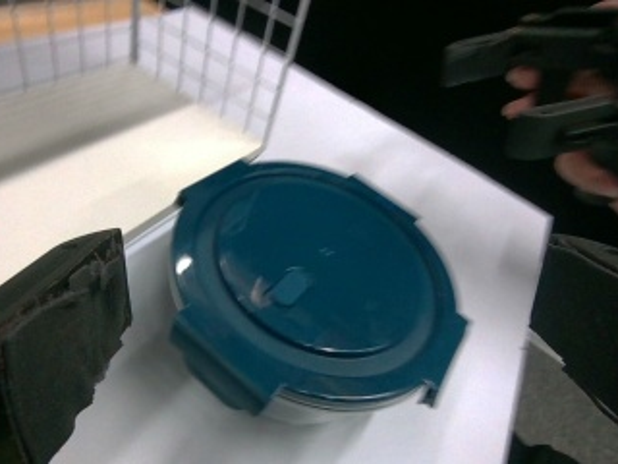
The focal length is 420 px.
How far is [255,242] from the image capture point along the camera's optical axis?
0.656 ft

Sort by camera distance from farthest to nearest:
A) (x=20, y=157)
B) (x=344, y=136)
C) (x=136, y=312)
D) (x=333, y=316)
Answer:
(x=344, y=136), (x=20, y=157), (x=136, y=312), (x=333, y=316)

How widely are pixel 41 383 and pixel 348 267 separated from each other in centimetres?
15.8

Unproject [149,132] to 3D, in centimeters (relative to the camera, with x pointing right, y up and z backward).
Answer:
(-12.3, 7.7, -31.8)

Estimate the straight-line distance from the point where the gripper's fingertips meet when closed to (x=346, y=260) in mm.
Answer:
99

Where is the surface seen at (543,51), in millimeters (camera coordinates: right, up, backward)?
(135, 104, -245)

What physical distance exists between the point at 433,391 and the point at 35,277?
0.161 m

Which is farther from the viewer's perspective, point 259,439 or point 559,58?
point 559,58

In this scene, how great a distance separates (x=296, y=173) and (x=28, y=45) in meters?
0.302

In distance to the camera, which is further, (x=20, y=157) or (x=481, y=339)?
(x=481, y=339)

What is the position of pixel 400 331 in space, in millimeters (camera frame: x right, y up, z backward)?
(41, -45, -192)

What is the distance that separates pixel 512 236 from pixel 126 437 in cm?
35.5

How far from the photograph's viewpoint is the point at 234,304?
0.569 feet

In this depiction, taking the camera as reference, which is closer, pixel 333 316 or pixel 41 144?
pixel 333 316

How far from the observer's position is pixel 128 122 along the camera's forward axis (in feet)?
1.041

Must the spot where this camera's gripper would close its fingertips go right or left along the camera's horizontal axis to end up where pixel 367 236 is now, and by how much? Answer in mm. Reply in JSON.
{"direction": "right", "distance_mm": 27}

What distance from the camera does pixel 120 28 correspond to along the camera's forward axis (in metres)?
0.442

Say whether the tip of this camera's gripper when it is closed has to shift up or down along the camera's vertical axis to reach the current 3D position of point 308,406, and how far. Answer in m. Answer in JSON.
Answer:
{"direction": "down", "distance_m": 0.059}

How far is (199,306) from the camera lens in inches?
6.58

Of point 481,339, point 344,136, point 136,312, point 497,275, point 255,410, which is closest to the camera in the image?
point 255,410

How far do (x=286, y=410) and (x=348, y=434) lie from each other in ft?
0.231

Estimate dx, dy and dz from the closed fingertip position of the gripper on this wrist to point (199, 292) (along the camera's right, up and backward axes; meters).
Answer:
(-0.050, -0.018, -0.057)

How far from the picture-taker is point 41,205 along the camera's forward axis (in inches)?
9.49

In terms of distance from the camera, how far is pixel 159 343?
0.730ft

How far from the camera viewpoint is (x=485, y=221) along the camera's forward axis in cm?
40.0

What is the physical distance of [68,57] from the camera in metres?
0.372

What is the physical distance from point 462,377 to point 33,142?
1.053 ft
